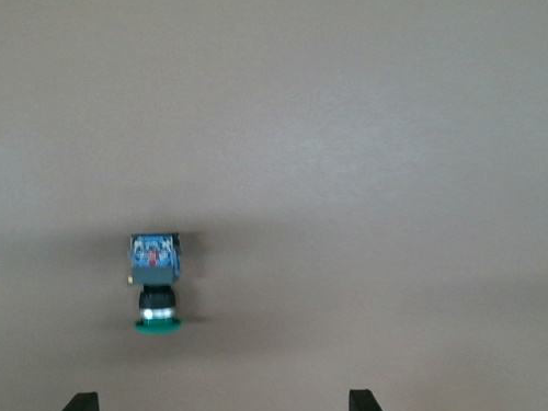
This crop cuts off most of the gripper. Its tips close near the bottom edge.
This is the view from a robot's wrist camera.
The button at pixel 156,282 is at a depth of 329 mm.
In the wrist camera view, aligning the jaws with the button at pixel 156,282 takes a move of 62 mm to the left and 11 mm up.
